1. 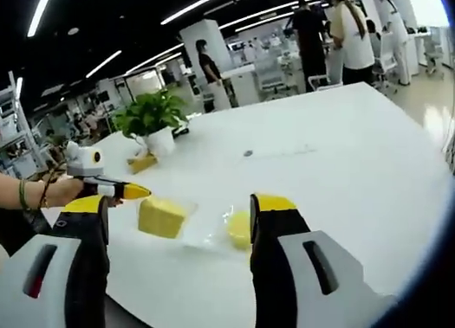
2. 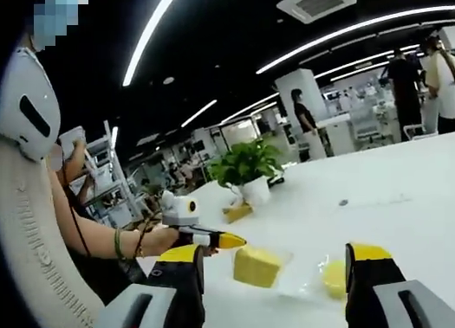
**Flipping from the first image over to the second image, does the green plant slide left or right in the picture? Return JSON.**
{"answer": "right"}

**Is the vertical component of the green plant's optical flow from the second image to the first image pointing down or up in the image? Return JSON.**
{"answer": "up"}

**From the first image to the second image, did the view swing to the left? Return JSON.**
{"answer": "yes"}

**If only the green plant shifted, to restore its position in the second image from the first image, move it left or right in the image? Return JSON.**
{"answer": "right"}

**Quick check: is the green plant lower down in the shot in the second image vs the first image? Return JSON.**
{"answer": "yes"}

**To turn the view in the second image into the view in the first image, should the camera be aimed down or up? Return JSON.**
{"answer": "down"}

